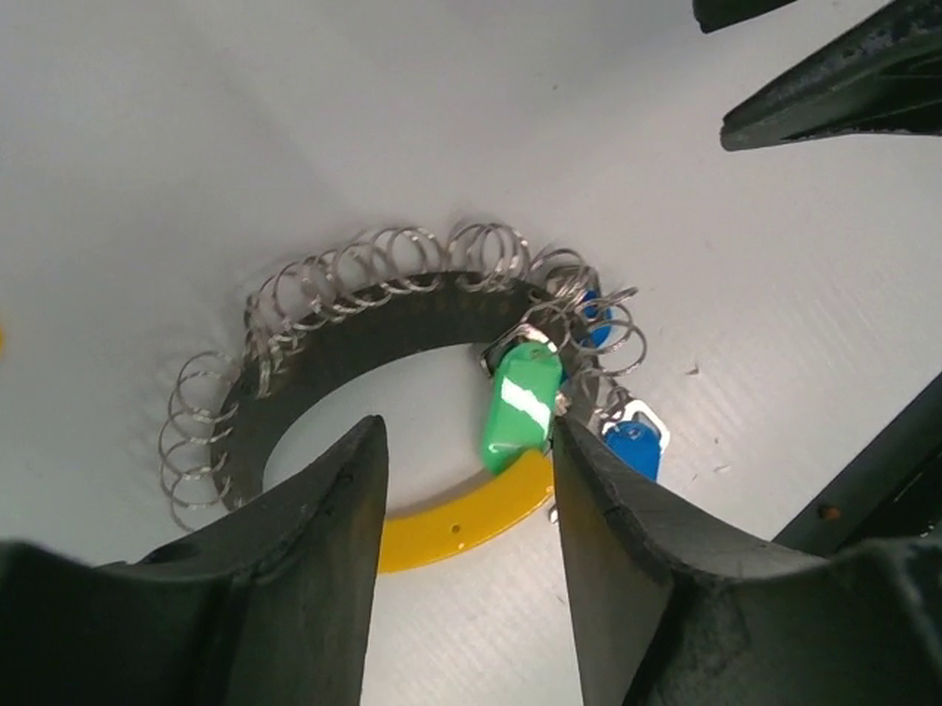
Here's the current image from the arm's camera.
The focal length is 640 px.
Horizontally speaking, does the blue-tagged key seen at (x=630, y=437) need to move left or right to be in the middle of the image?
left
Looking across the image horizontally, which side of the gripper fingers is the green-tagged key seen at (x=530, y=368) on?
right
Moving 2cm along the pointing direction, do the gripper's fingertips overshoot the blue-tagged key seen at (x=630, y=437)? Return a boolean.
false
